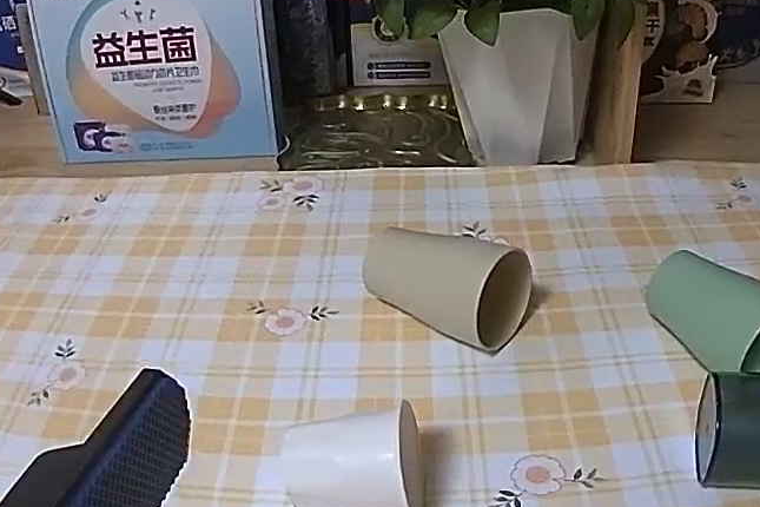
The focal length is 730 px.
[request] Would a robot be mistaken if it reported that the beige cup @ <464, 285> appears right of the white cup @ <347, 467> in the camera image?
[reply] no
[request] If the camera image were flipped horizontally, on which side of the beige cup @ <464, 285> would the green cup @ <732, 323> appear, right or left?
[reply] left
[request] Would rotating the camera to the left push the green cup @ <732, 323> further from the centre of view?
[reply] yes
